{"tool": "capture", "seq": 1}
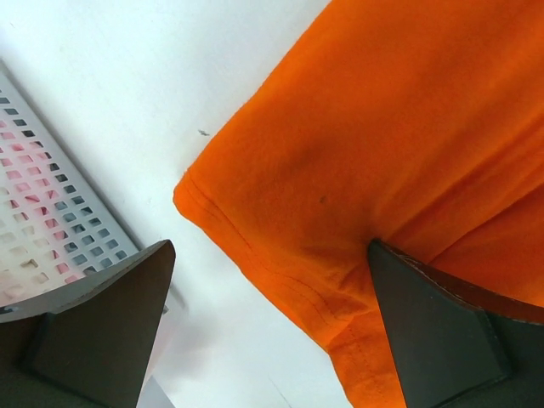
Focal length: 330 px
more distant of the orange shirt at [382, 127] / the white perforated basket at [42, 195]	The white perforated basket
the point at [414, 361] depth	4.1 inches
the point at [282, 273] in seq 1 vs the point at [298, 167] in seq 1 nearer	The point at [298, 167] in seq 1
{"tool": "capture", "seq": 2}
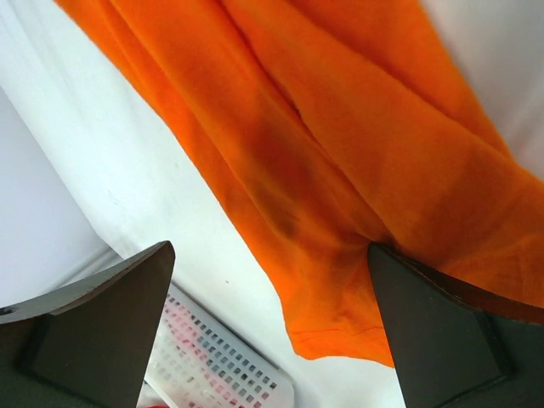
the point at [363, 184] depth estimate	4.7 inches
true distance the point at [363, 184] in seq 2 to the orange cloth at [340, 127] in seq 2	0.9 inches
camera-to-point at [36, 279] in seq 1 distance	7.6 inches
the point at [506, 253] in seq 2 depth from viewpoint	4.2 inches
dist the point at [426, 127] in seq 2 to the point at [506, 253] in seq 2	1.9 inches
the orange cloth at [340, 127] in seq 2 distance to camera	4.5 inches
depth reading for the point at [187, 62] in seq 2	5.5 inches
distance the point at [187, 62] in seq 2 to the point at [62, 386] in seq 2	4.8 inches
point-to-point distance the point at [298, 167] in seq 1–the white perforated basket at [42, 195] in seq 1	7.4 inches
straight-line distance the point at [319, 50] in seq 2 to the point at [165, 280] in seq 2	4.2 inches
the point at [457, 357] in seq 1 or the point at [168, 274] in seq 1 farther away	The point at [168, 274] in seq 1
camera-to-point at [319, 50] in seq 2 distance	4.2 inches
